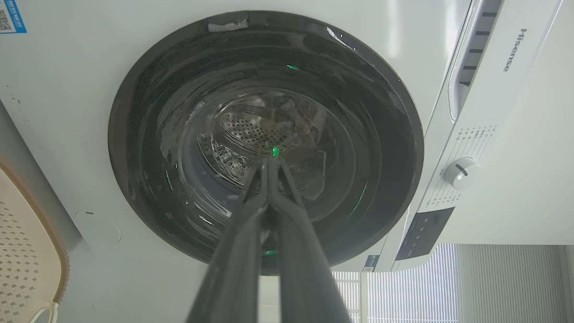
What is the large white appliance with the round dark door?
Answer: It is a front-loading washing machine.
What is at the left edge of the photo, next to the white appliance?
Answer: A basket with small holes
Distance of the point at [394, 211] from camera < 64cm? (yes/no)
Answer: Yes.
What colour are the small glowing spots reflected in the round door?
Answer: Green
